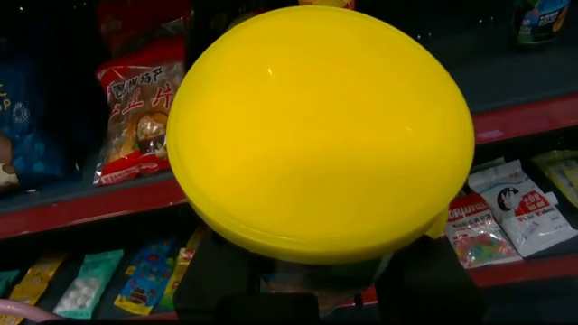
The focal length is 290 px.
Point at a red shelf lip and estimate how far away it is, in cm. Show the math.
Location: (546, 116)
Opposite edges: (524, 105), (529, 133)
Apparent size = √((529 − 524)² + (133 − 105)²) = 28 px
Real size ≈ 3.8 cm
Depth = focal length × real size / apparent size = 290 × 3.8 / 28 = 39.4 cm
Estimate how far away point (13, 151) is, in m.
0.525
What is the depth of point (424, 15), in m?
0.610
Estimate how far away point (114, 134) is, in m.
0.513
